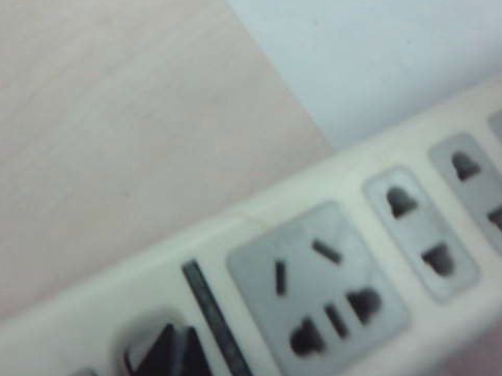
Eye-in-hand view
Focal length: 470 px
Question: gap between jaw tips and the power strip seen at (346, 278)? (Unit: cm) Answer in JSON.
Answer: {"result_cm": 4.2}

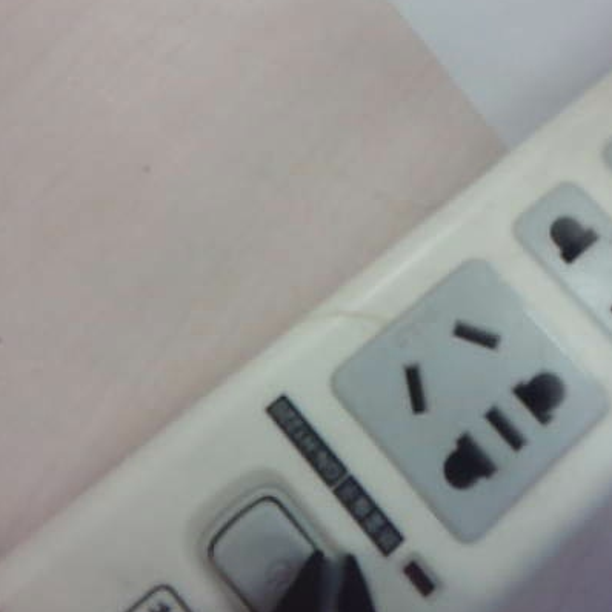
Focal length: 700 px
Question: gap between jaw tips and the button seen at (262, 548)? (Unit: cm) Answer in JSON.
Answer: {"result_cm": 1.3}

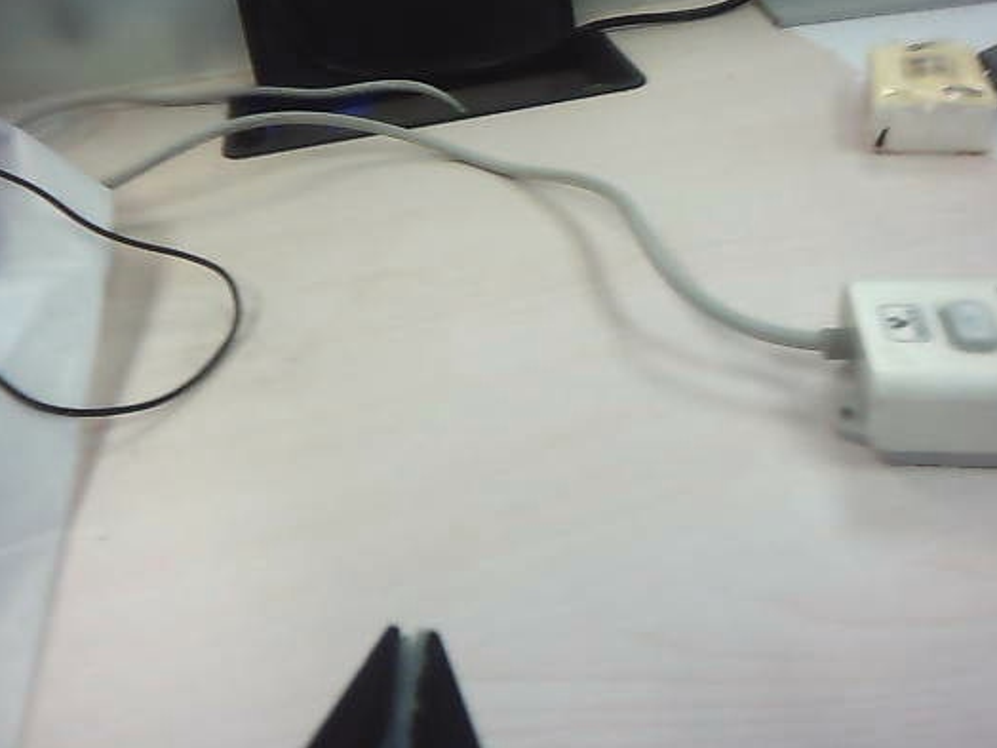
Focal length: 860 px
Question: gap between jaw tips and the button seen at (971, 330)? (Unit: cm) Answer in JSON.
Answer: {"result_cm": 23.1}

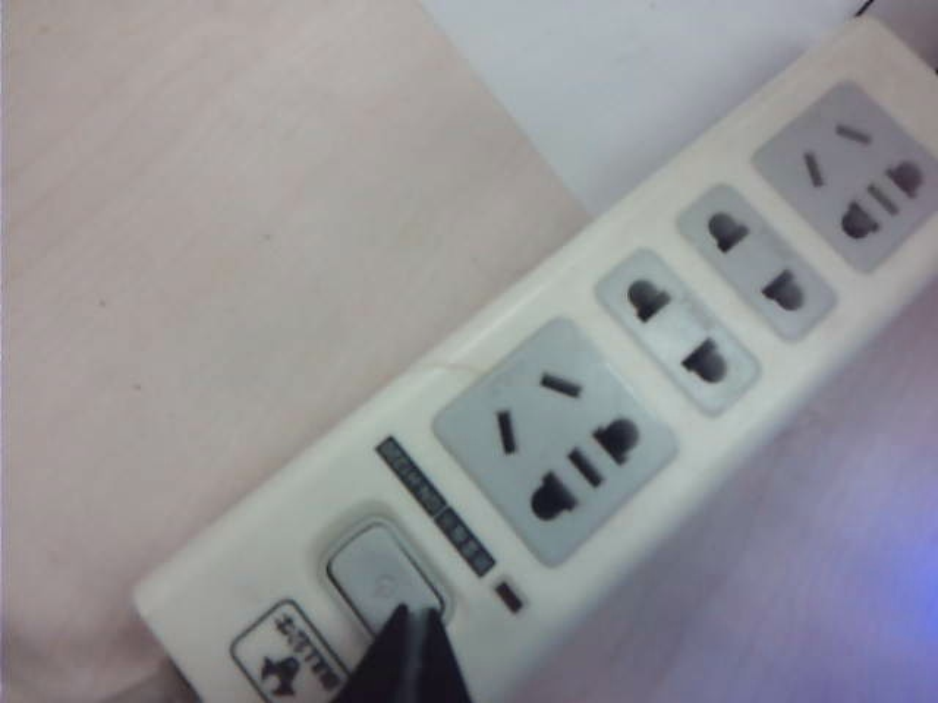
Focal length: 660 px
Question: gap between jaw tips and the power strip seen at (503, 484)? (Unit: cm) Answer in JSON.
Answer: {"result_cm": 3.2}

